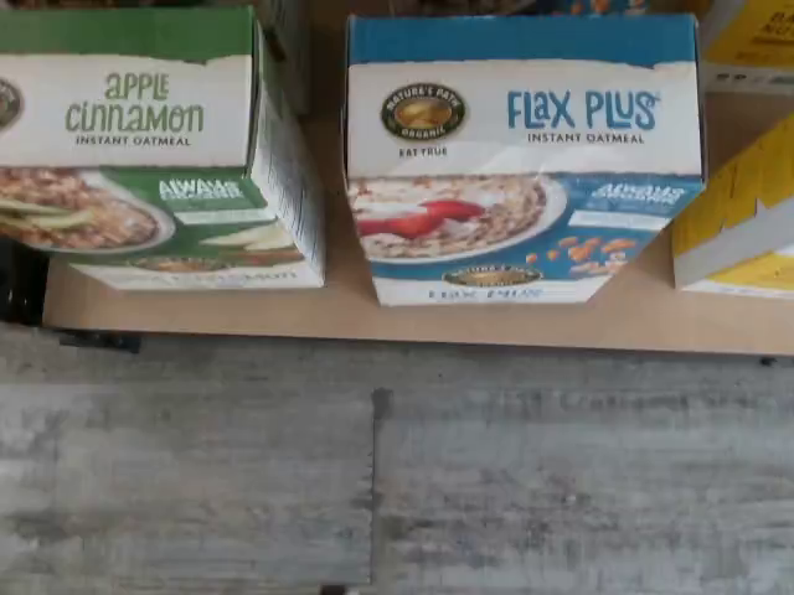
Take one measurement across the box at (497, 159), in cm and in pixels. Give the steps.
True size ≈ 12.2 cm
Endpoints: (346, 161), (701, 158)
Size in the image = sqrt((701 - 346)^2 + (161 - 158)^2) = 355 px
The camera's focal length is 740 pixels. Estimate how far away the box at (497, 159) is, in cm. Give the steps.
Depth = focal length * true size / size in the image = 740 * 12.2 / 355 = 25.4 cm
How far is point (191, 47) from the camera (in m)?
0.271
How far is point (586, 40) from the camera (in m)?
0.266
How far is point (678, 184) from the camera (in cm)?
25.9
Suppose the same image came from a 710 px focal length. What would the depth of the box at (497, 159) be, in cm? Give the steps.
Depth = focal length * true size / size in the image = 710 * 12.2 / 355 = 24.4 cm
